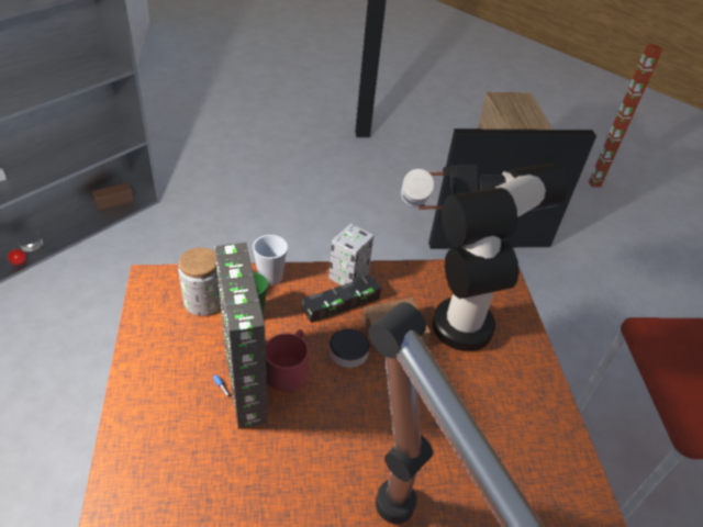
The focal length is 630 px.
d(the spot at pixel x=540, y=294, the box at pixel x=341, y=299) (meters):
1.3
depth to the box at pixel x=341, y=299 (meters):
1.4
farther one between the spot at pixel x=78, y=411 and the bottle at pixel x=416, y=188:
spot at pixel x=78, y=411
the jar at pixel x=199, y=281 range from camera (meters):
1.3
